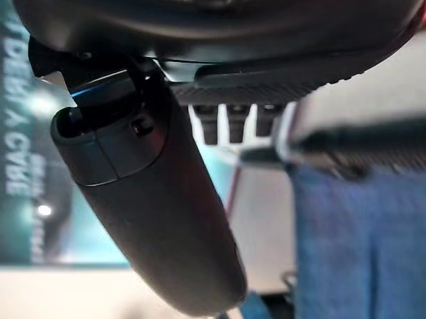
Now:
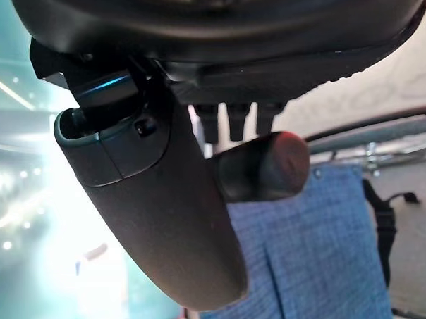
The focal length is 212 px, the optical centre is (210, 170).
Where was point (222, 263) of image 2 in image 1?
on the gripper
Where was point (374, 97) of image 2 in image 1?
out of view
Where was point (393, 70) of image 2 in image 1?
out of view
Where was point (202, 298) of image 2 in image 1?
on the gripper
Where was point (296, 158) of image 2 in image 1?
moved
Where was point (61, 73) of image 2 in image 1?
on the gripper
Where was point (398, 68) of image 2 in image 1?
out of view
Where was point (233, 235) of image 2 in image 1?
on the gripper
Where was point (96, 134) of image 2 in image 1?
on the gripper
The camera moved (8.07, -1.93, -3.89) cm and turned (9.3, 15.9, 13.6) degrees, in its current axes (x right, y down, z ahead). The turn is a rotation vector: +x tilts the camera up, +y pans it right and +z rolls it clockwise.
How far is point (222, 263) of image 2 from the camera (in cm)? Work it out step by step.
In image 1: it moves with the camera, so can't triangulate
Estimated depth ≈ 7.7 cm
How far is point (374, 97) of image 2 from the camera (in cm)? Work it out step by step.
In image 1: out of view, so can't triangulate
Estimated depth ≈ 65.0 cm
